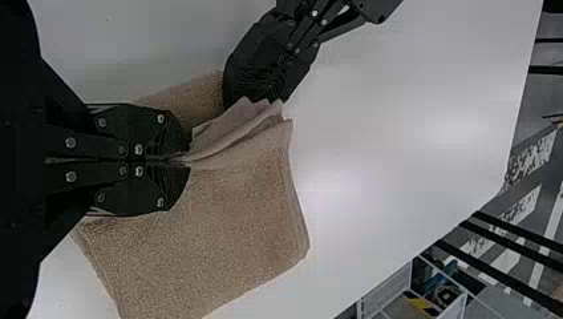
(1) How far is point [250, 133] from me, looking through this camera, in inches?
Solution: around 9.2 in
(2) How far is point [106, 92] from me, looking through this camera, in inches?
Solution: around 8.7 in
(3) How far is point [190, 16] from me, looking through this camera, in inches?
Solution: around 9.4 in
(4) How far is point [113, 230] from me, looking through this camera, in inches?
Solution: around 8.7 in
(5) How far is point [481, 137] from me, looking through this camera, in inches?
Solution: around 21.8 in
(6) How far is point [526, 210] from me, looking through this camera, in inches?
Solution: around 142.0 in
